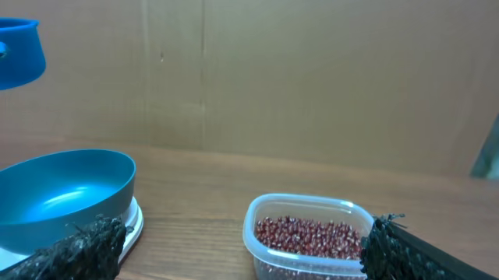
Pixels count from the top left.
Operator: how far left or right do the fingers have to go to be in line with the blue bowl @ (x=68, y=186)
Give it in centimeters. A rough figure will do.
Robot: Measured sideways from the fingers, the position of the blue bowl @ (x=68, y=186) is 27 cm to the left.
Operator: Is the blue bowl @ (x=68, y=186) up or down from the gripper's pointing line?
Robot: For pointing at the blue bowl @ (x=68, y=186), the required vertical shift in the gripper frame is down.
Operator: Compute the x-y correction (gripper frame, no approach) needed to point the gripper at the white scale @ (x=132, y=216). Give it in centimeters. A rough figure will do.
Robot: In the gripper's frame, pointing the fingers straight at the white scale @ (x=132, y=216) calls for a shift of 16 cm to the left and 17 cm down.
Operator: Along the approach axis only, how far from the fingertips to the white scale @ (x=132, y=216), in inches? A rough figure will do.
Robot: Ignoring sideways offset, the white scale @ (x=132, y=216) is ahead of the fingertips along the tool axis by 8 in.
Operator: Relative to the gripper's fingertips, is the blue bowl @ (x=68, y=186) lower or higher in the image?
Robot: The blue bowl @ (x=68, y=186) is higher in the image.
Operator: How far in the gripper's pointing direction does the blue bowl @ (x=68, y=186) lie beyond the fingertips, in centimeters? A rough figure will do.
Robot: Along where the gripper points, the separation between its tips and the blue bowl @ (x=68, y=186) is 24 cm.
